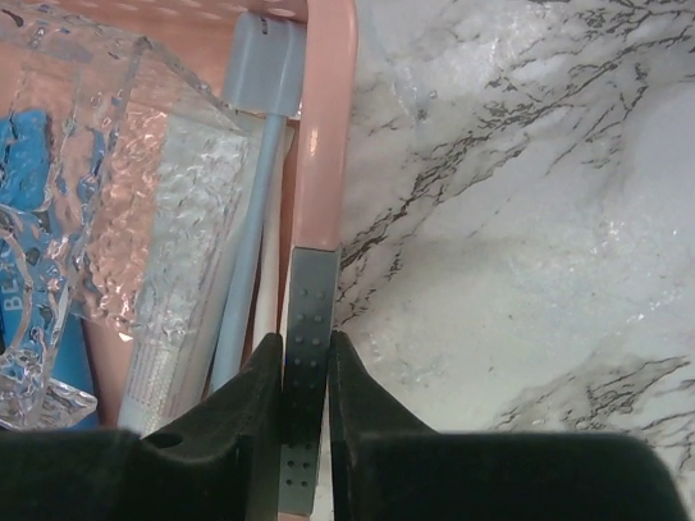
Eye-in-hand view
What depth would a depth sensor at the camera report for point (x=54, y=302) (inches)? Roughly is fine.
About 7 inches
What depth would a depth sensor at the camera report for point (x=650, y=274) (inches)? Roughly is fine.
About 8 inches
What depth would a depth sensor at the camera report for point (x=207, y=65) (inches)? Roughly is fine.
About 7 inches
